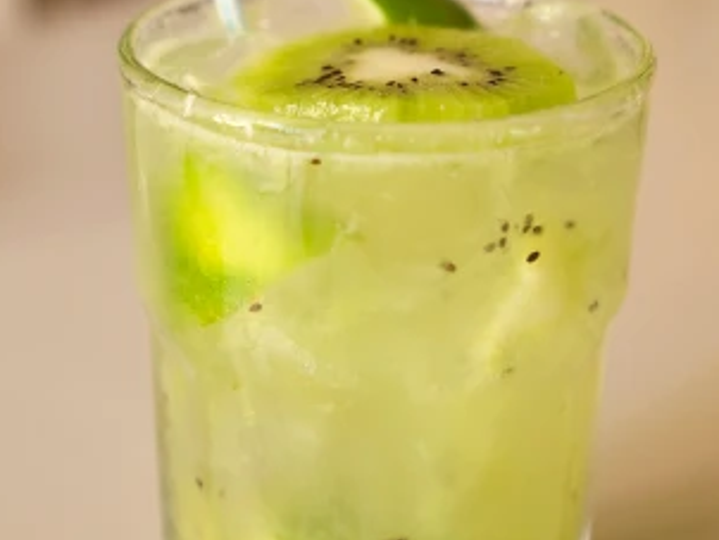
- measured distance the lime slice at (234, 239) to the green drink at (379, 372): 1.2 inches
- the green drink camera distance: 17.7 inches
- the spot at pixel (432, 165) range from camera: 17.2 inches
